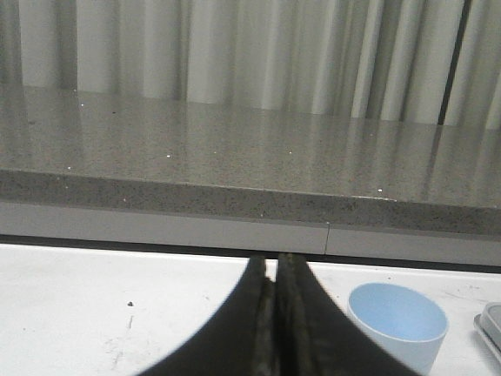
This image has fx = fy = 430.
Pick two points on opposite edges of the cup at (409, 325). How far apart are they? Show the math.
Real span ≈ 7.7 cm
Opposite edges: (354, 289), (439, 346)
Span in pixels = √((439 − 354)² + (346 − 289)²) = 102 px
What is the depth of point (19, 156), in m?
0.553
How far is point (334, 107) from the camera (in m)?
1.158
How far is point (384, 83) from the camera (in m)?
1.141
